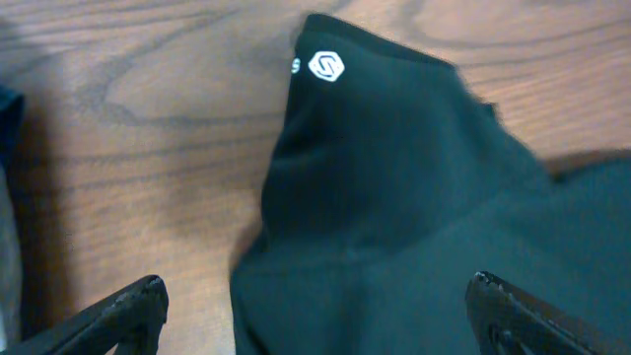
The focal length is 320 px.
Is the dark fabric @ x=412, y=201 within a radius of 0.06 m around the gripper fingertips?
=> no
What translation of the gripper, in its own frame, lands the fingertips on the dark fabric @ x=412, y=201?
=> 0.057 m to the right, 0.024 m down and 0.095 m forward
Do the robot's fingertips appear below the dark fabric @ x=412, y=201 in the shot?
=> yes
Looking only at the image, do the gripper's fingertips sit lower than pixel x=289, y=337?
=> no
